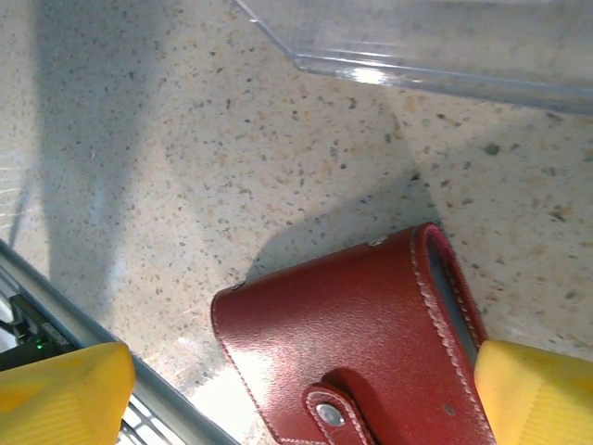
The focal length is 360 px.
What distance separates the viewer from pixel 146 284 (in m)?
0.231

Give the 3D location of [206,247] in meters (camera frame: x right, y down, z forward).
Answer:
(-0.047, 0.011, 0.186)

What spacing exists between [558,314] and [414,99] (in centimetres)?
7.4

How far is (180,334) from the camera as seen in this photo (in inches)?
8.67

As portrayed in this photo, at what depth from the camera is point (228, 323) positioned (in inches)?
6.01

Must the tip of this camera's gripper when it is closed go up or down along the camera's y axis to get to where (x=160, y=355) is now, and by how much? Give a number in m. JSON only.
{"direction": "down", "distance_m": 0.052}

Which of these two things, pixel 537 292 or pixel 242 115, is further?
pixel 242 115

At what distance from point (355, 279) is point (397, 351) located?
0.024 meters

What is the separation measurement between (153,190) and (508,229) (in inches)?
6.81

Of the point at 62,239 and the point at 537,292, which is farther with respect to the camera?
the point at 62,239

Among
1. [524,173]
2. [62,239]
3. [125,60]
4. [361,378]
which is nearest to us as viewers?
[524,173]

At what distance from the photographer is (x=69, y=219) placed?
27.8cm

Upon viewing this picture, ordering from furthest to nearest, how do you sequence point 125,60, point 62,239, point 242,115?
point 62,239
point 125,60
point 242,115

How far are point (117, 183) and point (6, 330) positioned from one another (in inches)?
12.02

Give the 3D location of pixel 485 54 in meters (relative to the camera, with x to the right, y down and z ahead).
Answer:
(0.050, -0.046, 0.096)

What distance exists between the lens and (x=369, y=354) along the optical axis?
0.373 feet

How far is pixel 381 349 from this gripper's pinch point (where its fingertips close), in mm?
30

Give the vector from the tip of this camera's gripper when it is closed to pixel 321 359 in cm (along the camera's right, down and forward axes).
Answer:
(0.7, 1.1, 3.2)

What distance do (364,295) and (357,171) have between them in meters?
0.043

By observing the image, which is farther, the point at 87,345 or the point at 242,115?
the point at 87,345

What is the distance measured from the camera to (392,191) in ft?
0.397

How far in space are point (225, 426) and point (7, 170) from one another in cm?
30.8

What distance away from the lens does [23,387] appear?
0.069 m

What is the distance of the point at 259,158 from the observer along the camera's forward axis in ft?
0.496

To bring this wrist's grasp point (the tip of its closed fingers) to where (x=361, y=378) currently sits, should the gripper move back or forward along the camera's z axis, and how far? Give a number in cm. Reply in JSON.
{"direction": "forward", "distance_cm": 2.5}

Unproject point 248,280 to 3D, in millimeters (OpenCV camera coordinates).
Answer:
(-23, 26, 173)

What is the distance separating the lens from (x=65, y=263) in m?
0.304
